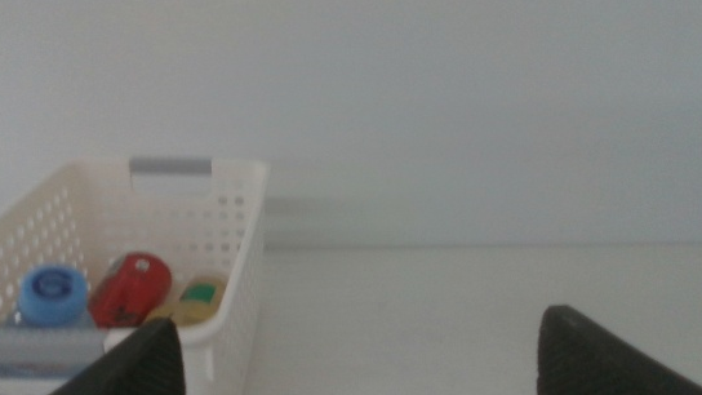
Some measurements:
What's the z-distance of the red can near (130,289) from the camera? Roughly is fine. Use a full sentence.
The camera is separated from the red can near (130,289) by 18 inches.

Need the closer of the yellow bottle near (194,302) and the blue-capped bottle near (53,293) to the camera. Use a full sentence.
Of the yellow bottle near (194,302) and the blue-capped bottle near (53,293), the one in front from the camera's view is the blue-capped bottle.

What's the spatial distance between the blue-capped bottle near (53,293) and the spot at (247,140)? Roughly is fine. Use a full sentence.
The 3D distance between the blue-capped bottle near (53,293) and the spot at (247,140) comes to 13 inches.

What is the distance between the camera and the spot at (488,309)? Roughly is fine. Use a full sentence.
From the viewpoint of this photo, the spot at (488,309) is 22 inches away.

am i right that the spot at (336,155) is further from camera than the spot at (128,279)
yes

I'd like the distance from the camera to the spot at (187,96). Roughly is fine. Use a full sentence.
From the viewpoint of this photo, the spot at (187,96) is 23 inches away.

